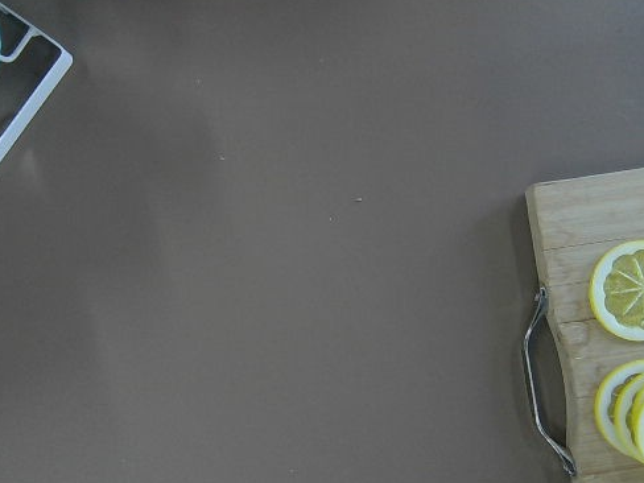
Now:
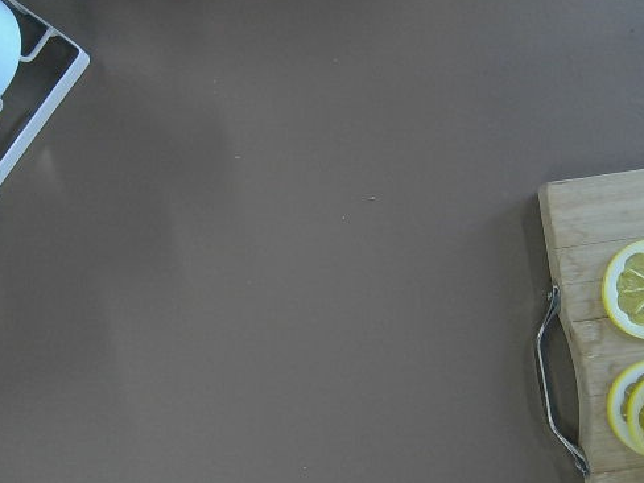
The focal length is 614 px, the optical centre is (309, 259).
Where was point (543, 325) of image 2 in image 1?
[530, 327]
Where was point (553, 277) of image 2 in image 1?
[540, 278]
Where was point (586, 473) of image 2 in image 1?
[573, 474]
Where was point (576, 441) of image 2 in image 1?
[563, 442]
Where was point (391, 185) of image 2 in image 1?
[378, 186]
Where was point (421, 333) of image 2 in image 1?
[409, 335]
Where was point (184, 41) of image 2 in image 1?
[168, 41]
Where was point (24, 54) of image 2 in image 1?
[5, 55]
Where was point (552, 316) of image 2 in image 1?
[539, 317]
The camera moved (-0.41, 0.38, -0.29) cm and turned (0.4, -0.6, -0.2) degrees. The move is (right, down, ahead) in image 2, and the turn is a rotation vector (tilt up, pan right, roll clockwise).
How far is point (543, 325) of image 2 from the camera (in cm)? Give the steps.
In image 1: (530, 327)
Lens distortion: small
Corrected for the turn = (530, 327) rotated by (-0.4, 0.6, 0.2) degrees = (537, 332)
Parallax in y = 332 - 325 = 7 px, too small to triangulate
Estimated depth ~ 37.4 cm
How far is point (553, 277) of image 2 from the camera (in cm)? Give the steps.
In image 1: (540, 278)
Lens distortion: small
Corrected for the turn = (540, 278) rotated by (-0.4, 0.6, 0.2) degrees = (547, 283)
Parallax in x = 547 - 553 = -6 px, too small to triangulate
Estimated depth ~ 37.5 cm
